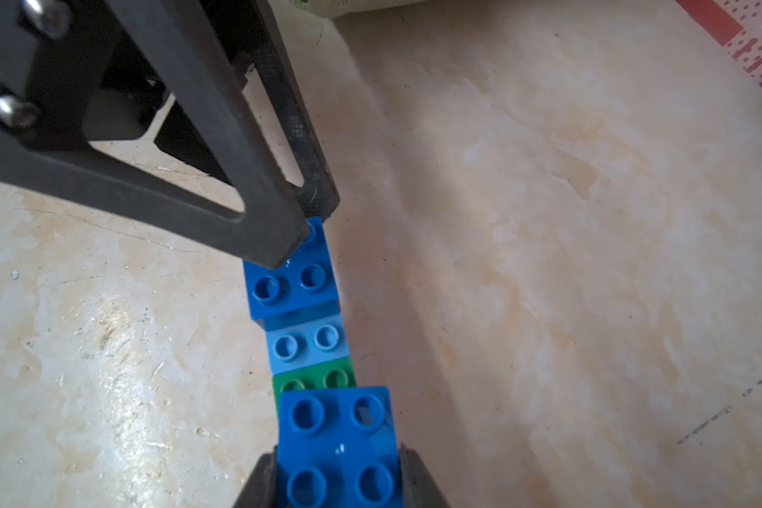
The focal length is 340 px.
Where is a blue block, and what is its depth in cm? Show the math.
Location: (337, 488)
Endpoints: (277, 461), (398, 456)
Size in pixels = √((398 - 277)² + (461 - 456)²) = 121 px
Actual size ≈ 3.2 cm
Distance = focal length · actual size / size in pixels = 340 · 3.2 / 121 = 9.0 cm
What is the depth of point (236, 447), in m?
0.193
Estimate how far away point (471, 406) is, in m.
0.201
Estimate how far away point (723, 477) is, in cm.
18.9
